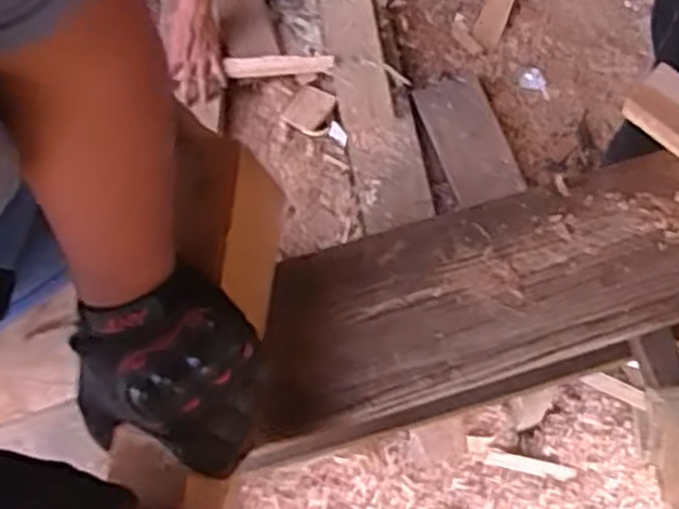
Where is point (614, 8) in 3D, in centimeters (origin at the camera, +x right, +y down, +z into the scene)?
(51.0, -46.1, 140.9)

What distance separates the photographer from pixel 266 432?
684mm

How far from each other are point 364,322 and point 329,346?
0.118 ft

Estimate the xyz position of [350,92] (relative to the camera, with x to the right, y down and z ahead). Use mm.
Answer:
(25, -279, 1388)

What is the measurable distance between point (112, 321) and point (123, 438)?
8.9 centimetres

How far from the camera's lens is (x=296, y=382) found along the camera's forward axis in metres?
0.69

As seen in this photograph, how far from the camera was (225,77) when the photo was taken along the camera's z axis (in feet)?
4.77

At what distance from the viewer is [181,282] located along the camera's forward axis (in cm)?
58.1

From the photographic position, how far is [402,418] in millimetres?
751

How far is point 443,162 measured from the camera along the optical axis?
137.9 cm

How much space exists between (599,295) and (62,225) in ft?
1.38

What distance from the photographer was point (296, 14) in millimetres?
1507

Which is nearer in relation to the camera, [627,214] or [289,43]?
[627,214]

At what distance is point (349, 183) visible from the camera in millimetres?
1397

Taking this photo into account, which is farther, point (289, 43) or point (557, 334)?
point (289, 43)

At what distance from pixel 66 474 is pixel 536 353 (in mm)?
365

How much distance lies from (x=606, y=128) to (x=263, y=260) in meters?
0.91

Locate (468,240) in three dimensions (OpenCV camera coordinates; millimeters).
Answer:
(116, -13, 699)

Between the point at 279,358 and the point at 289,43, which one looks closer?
the point at 279,358

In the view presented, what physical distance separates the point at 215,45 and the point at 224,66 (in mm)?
36

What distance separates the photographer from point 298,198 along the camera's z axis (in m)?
1.41
